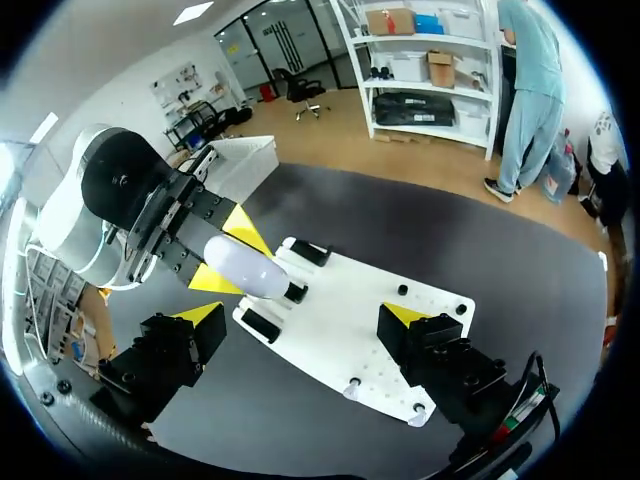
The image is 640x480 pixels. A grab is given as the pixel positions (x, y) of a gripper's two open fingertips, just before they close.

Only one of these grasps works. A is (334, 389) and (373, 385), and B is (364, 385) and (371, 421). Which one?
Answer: A

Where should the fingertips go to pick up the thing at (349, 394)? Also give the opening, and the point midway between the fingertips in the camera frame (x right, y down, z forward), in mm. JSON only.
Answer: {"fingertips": [[337, 387], [369, 387]], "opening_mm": 35, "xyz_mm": [48, 165, 178]}

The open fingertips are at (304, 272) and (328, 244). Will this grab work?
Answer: No

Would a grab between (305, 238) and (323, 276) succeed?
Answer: No

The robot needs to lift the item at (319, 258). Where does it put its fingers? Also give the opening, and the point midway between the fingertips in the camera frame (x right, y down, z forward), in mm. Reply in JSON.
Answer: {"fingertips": [[288, 250], [340, 269]], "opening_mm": 88, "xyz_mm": [6, 38, 299]}

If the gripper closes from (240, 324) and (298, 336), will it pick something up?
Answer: Yes

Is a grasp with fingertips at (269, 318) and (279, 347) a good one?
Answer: No

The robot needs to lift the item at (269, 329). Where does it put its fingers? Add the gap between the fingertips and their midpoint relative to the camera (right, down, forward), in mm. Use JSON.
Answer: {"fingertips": [[259, 341], [276, 315]], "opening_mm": 43, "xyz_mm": [-52, 124, 252]}

